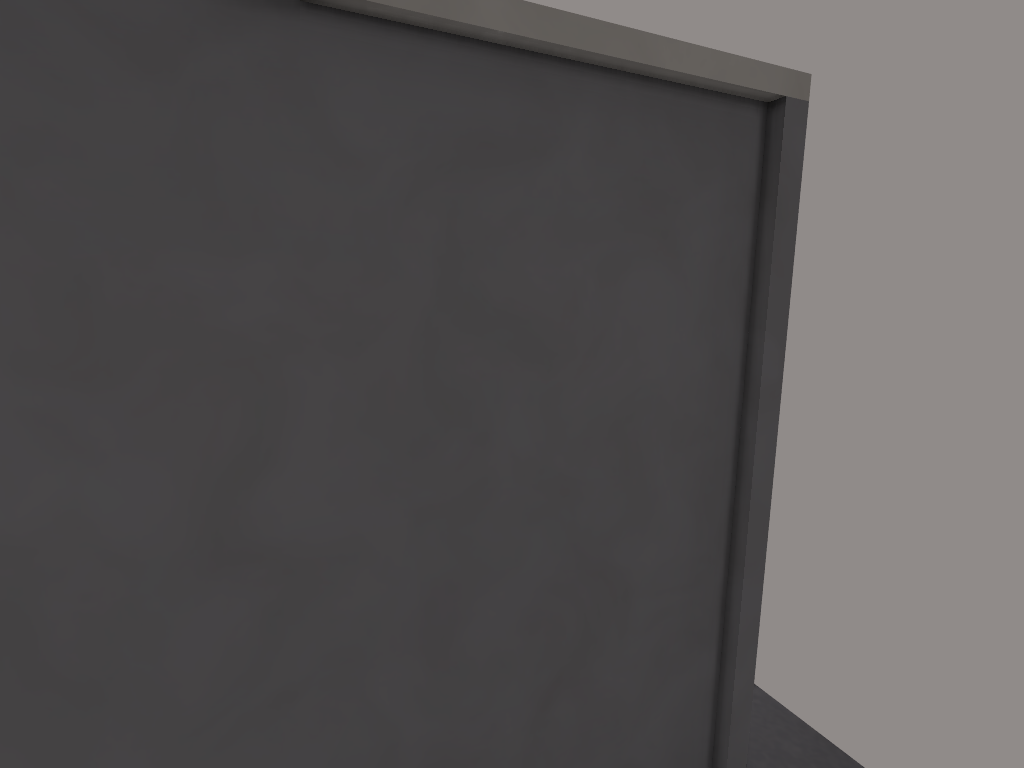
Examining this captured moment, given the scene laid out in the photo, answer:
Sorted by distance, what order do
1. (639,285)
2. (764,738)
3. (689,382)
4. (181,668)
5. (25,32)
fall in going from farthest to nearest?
1. (764,738)
2. (689,382)
3. (639,285)
4. (181,668)
5. (25,32)

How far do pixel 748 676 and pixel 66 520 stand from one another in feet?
7.042

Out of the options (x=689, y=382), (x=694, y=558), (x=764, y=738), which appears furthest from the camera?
(x=764, y=738)

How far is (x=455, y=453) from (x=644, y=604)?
887 millimetres

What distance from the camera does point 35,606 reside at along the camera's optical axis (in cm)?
125.1

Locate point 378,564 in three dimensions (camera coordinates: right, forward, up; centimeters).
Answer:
(-35.1, 156.0, -47.4)

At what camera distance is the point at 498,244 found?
1.570 metres

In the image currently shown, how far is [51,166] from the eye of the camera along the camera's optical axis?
1.156 metres

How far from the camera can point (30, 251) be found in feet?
3.810

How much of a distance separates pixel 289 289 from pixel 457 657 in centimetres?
111.5

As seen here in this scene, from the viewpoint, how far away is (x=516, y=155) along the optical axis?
1554 millimetres

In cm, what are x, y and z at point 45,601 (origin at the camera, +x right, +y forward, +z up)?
(-98.9, 125.8, -46.1)

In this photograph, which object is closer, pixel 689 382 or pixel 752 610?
pixel 689 382

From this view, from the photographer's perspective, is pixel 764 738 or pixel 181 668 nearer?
pixel 181 668

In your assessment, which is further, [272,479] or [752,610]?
[752,610]

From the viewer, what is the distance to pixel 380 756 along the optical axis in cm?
164.5

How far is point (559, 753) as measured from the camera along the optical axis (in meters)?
1.915

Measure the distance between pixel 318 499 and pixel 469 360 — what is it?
51.8cm

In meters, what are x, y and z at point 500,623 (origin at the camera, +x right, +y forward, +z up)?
(-0.034, 1.747, -0.705)

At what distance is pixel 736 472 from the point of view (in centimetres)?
206.5

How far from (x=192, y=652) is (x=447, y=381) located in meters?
0.880

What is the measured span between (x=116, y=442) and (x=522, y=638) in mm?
1204

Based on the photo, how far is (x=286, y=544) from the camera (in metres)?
1.452
